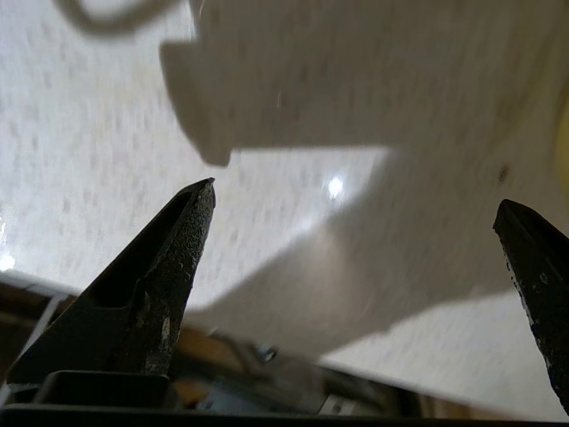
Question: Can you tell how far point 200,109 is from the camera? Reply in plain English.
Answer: Somewhere near 13.1 cm.

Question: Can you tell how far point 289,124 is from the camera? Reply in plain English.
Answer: Somewhere near 13.4 cm.

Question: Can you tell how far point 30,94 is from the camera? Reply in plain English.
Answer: Somewhere near 12.9 cm.

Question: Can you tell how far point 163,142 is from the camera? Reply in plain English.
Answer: Somewhere near 13.9 cm.

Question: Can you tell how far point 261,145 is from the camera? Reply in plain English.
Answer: Somewhere near 14.0 cm.

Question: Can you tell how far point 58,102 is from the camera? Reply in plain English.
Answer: Somewhere near 13.0 cm.

